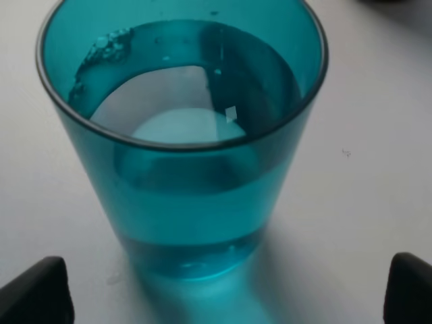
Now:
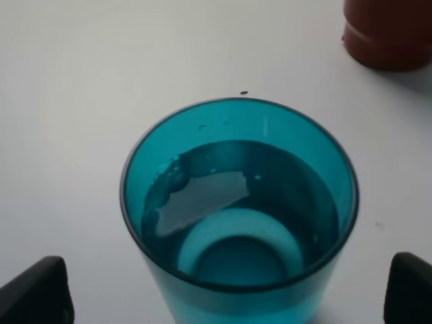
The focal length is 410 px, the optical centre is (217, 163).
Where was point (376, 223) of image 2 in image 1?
[344, 151]
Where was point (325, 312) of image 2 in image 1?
[283, 236]
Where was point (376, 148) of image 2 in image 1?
[350, 77]
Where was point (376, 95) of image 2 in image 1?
[355, 24]
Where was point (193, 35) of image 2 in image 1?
out of view
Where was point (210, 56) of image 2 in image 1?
out of view
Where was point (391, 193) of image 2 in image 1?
[362, 122]
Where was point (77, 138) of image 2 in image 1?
[22, 44]
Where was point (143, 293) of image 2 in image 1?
[86, 209]
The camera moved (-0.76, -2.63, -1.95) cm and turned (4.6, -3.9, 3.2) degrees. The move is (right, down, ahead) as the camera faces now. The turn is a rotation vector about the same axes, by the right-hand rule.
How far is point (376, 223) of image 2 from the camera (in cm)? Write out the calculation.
In image 1: (344, 151)
Lens distortion: small
Without the rotation = (344, 151) rotated by (-4.6, 3.9, -3.2) degrees = (375, 176)
Shift in y = 176 - 223 = -47 px
Pixels from centre = 176 - 163 = 13 px
Depth = (focal length * move down - pixels from centre * move ahead) / shift = (410 * (-2.63) - 13 * (-1.95)) / (-47) = (-1078.3 - (-25.35)) / (-47) = -1052.95 / (-47) = 22.4 cm
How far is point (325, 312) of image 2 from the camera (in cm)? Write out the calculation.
In image 1: (283, 236)
Lens distortion: small
Without the rotation = (283, 236) rotated by (-4.6, 3.9, -3.2) degrees = (318, 267)
Shift in y = 267 - 312 = -45 px
Pixels from centre = 267 - 163 = 104 px
Depth = (focal length * move down - pixels from centre * move ahead) / shift = (410 * (-2.63) - 104 * (-1.95)) / (-45) = (-1078.3 - (-202.8)) / (-45) = -875.5 / (-45) = 19.5 cm
